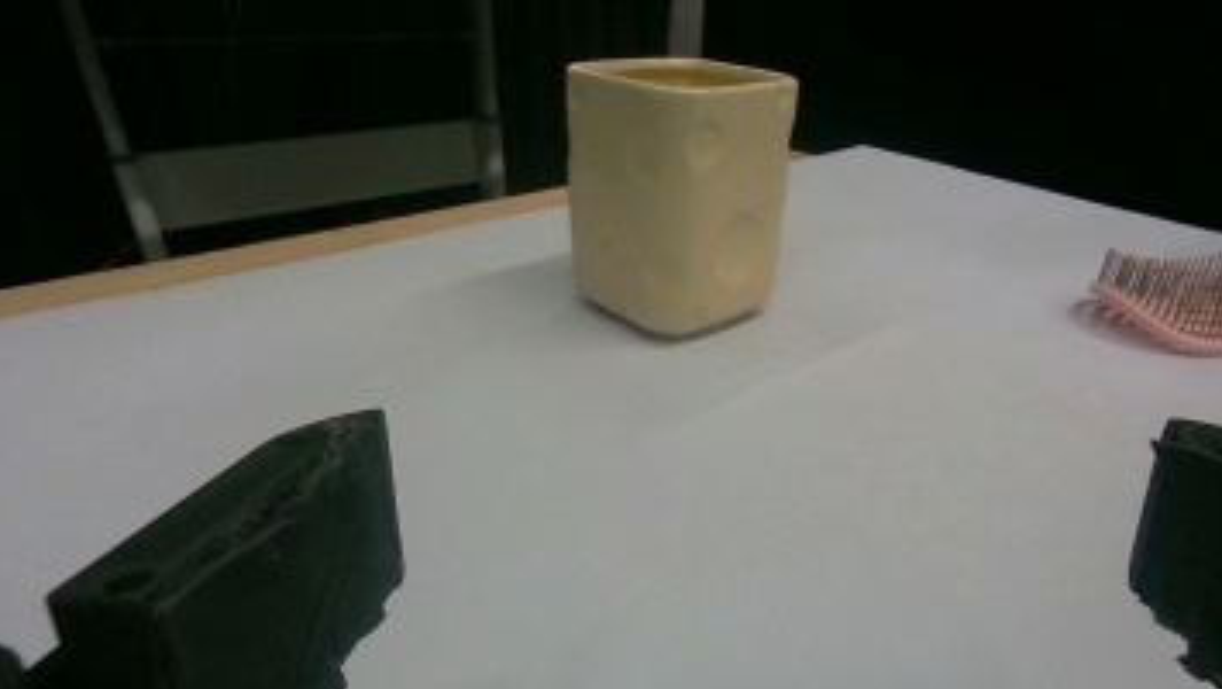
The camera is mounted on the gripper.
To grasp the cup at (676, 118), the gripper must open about 98 millimeters.
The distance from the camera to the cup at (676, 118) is 291 millimeters.
